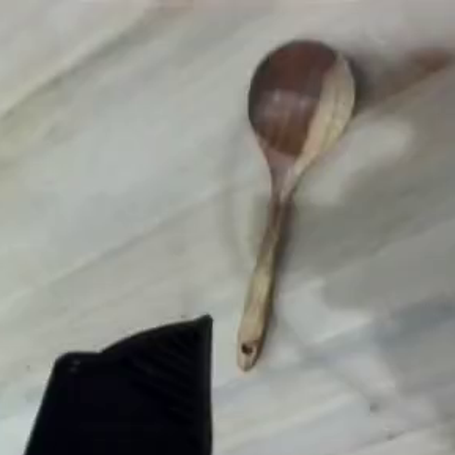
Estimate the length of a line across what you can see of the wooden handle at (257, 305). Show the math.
True size ≈ 13.3 cm
Opposite edges: (244, 370), (281, 199)
Size in the image = sqrt((281 - 244)^2 + (370 - 199)^2) = 175 px
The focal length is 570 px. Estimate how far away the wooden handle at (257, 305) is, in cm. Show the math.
Depth = focal length * true size / size in the image = 570 * 13.3 / 175 = 43.3 cm
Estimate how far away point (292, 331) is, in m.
0.437
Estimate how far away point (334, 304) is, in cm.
42.2
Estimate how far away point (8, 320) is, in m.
0.509
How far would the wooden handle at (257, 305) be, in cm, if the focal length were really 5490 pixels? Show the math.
Depth = focal length * true size / size in the image = 5490 * 13.3 / 175 = 417.2 cm
